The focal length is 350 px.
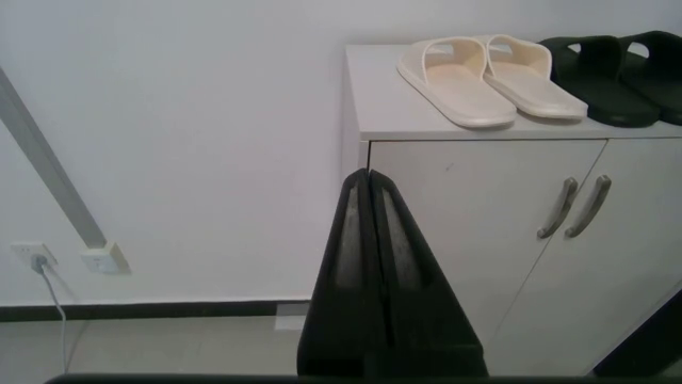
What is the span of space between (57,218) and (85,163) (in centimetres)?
19.1

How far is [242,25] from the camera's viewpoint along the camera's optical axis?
0.583 metres

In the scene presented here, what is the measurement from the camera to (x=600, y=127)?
1.281 feet

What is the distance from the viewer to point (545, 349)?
0.729m

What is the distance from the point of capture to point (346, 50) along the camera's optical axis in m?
0.572

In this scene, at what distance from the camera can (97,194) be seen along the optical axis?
0.768 meters

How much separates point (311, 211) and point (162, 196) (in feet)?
1.108

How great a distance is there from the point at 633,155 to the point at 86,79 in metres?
0.847

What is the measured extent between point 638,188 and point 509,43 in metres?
0.252

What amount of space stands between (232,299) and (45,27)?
0.760 metres

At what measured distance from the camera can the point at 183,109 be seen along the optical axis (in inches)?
26.09

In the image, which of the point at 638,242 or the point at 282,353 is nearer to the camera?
the point at 638,242

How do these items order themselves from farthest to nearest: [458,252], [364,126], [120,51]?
1. [120,51]
2. [458,252]
3. [364,126]

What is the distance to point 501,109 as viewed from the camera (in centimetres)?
37.4

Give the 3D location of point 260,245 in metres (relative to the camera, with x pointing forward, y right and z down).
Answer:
(0.894, -0.198, 0.127)

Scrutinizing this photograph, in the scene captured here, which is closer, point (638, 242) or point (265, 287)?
point (638, 242)

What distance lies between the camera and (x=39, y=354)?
968mm

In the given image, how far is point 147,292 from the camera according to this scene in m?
0.990

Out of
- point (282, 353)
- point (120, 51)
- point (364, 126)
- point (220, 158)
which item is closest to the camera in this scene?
point (364, 126)

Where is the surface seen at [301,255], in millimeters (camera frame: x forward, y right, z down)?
(927, -98, 158)

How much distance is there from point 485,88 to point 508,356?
0.611 metres

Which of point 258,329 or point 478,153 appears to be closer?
point 478,153

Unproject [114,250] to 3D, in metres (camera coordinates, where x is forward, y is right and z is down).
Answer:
(0.861, -0.555, 0.134)
